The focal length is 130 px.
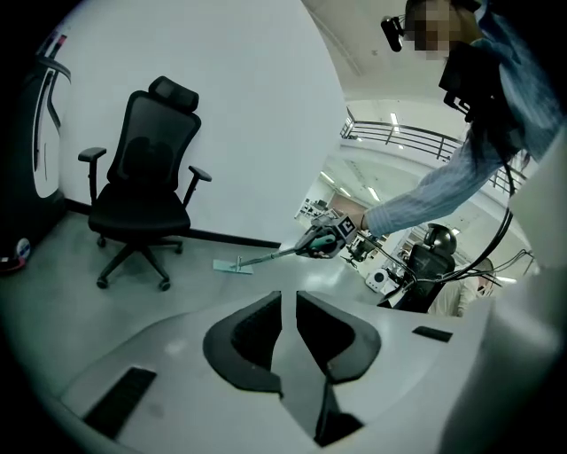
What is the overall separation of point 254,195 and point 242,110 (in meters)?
0.731

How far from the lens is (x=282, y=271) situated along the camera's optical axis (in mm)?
1407

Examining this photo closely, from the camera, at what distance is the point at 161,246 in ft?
2.649

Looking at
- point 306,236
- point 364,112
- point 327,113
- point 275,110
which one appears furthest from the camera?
point 364,112

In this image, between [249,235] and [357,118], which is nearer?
[249,235]

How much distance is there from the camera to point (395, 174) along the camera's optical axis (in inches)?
91.75

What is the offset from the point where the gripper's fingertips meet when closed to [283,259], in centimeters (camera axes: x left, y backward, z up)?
(2.2, -157.2, -35.5)

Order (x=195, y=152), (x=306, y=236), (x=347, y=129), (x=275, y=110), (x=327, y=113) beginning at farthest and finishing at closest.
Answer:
(x=347, y=129) → (x=327, y=113) → (x=275, y=110) → (x=195, y=152) → (x=306, y=236)

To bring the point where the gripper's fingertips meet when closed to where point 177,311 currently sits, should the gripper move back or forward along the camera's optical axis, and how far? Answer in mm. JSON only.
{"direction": "forward", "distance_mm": 417}

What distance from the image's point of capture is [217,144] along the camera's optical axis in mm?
849

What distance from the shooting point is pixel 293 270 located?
1.544 m

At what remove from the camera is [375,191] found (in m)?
3.938

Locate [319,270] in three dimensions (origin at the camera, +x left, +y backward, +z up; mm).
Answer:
(-507, -1894, -629)

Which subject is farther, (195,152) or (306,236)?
(195,152)

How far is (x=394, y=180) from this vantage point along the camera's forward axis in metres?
2.621

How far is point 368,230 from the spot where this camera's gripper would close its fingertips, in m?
0.327

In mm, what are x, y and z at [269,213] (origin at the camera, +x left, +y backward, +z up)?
(165, -1435, 154)

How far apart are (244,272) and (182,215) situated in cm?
69.1

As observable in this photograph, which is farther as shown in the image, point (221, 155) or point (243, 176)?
point (243, 176)

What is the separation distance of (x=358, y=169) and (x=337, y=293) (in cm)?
372.6

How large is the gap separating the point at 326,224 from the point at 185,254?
107.4 cm

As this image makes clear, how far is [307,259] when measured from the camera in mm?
2061

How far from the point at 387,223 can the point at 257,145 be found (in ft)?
3.580

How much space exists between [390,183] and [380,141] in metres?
1.175

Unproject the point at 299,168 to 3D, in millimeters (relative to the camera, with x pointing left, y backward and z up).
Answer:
(-154, -1318, 619)

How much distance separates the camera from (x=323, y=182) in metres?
5.033

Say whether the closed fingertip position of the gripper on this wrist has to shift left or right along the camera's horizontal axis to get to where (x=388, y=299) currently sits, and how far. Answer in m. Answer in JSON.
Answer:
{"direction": "right", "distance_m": 0.761}
